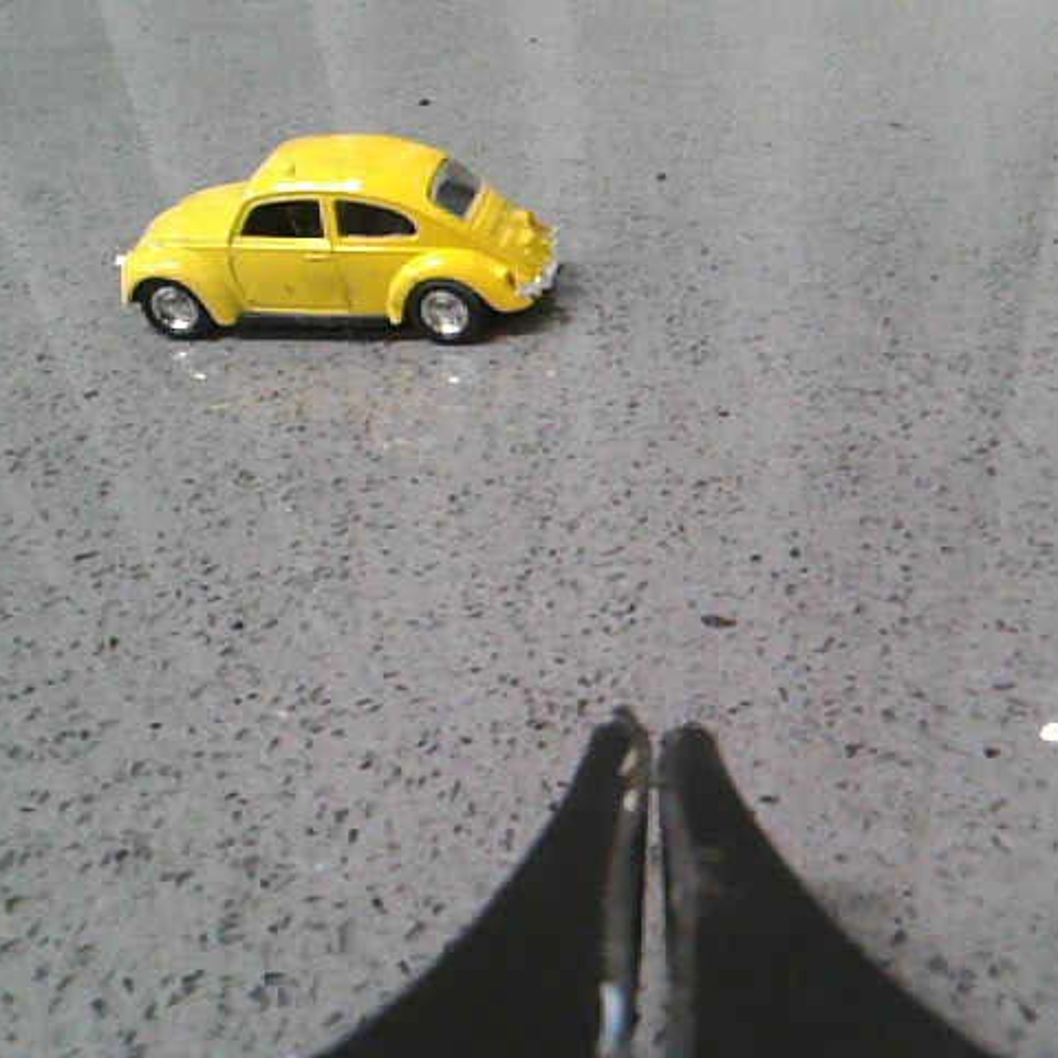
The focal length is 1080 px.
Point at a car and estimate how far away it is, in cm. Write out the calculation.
Pixel: (351, 225)
Edge pixels: (144, 234), (556, 241)
Apparent size = √((556 - 144)² + (241 - 234)²) = 412 px
Actual size ≈ 10.1 cm
Distance from the camera = focal length · actual size / apparent size = 1080 · 10.1 / 412 = 26.5 cm
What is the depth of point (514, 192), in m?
0.34
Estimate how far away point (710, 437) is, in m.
0.23
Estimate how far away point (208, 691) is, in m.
0.18
